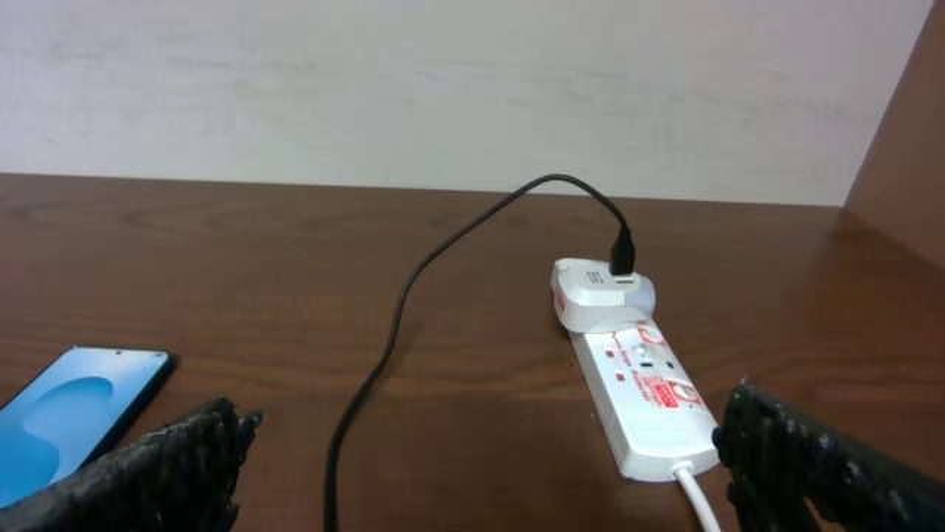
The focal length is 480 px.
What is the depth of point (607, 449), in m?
0.292
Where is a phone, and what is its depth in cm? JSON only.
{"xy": [67, 418], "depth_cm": 27.7}
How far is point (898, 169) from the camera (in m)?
0.571
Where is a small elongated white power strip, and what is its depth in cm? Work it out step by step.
Position in the image: (657, 420)
Edge pixels: (594, 262), (689, 499)
Apparent size = √((689 - 594)² + (499 - 262)²) = 255 px
True size ≈ 16.4 cm
Distance = focal length × true size / apparent size = 480 × 16.4 / 255 = 30.9 cm
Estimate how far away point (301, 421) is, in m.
0.297
